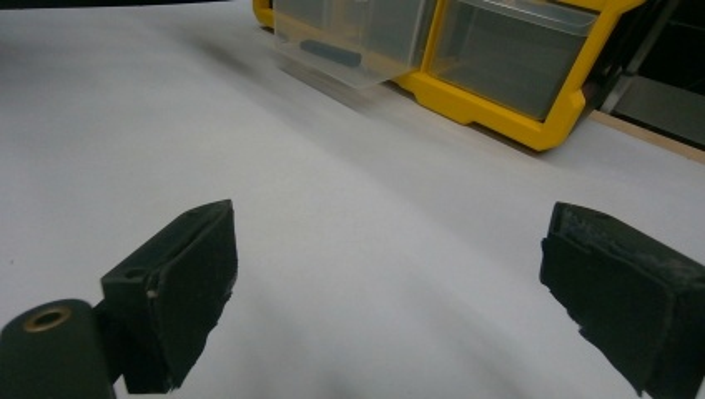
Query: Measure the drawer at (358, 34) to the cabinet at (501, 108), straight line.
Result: approximately 13.1 cm
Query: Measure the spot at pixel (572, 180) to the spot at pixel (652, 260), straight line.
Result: approximately 23.7 cm
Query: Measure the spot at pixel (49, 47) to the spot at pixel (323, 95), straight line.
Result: approximately 27.0 cm
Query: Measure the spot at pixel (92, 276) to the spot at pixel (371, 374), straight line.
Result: approximately 13.1 cm
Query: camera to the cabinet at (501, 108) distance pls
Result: approximately 29.8 cm
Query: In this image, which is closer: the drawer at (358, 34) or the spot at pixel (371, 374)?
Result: the spot at pixel (371, 374)
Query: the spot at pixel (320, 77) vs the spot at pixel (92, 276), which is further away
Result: the spot at pixel (320, 77)
